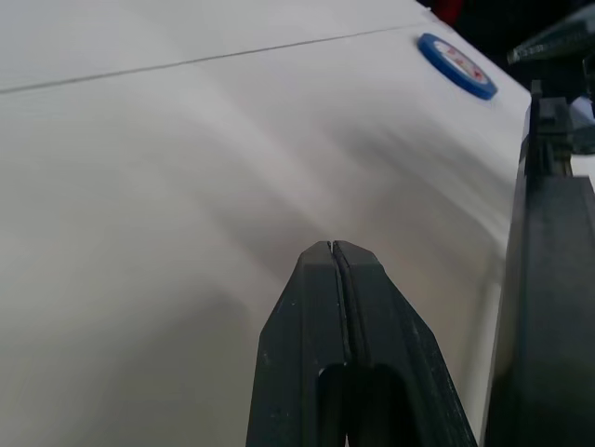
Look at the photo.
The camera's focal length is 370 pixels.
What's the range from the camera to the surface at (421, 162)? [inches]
9.5 inches
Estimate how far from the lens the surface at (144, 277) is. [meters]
0.105 meters
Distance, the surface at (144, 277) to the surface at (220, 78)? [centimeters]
12.1 centimeters
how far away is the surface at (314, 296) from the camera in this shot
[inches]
2.7 inches
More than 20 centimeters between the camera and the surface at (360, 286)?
no
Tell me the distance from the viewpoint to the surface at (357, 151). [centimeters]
20.8 centimeters
